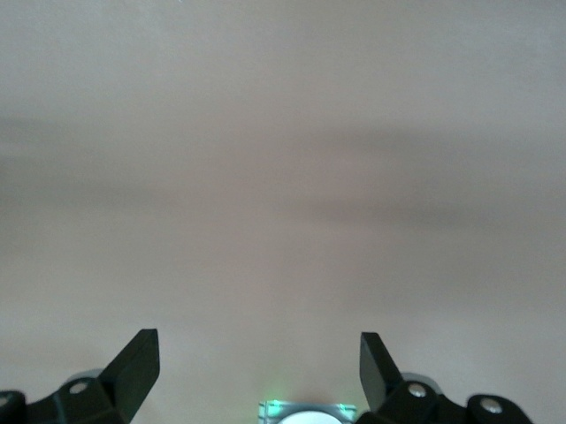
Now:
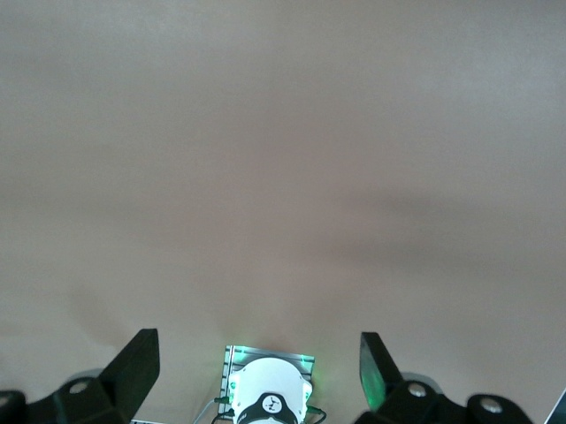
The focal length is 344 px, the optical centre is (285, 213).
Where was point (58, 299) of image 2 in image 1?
[72, 370]
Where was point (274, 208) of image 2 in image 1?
[305, 263]
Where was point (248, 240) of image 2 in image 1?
[277, 298]
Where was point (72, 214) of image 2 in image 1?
[76, 285]
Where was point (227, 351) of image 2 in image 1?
[261, 406]
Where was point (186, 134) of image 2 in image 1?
[198, 192]
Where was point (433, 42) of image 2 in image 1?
[491, 65]
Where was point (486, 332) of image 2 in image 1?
[544, 369]
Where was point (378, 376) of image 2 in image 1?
on the gripper
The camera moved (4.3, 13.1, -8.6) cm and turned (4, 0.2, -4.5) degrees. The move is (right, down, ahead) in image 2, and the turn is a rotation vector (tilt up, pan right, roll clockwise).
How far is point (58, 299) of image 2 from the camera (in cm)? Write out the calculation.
Match in image 1: (72, 370)
Lens distortion: small
With the camera's turn undone = (72, 370) rotated by (-4, -0.2, 4.5) degrees = (50, 382)
Disparity in y = 382 - 299 = 83 px
Pixels from centre = 382 - 213 = 169 px
Depth = (focal length * move down - pixels from centre * move ahead) / disparity = (344 * 13.1 - 169 * (-8.6)) / 83 = (4506.4 - (-1453.4)) / 83 = 5959.8 / 83 = 71.8 cm
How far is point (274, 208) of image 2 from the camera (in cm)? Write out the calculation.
Match in image 1: (305, 263)
Lens distortion: small
With the camera's turn undone = (305, 263) rotated by (-4, -0.2, 4.5) degrees = (299, 289)
Disparity in y = 289 - 208 = 81 px
Pixels from centre = 289 - 213 = 76 px
Depth = (focal length * move down - pixels from centre * move ahead) / disparity = (344 * 13.1 - 76 * (-8.6)) / 81 = (4506.4 - (-653.6)) / 81 = 5160 / 81 = 63.7 cm
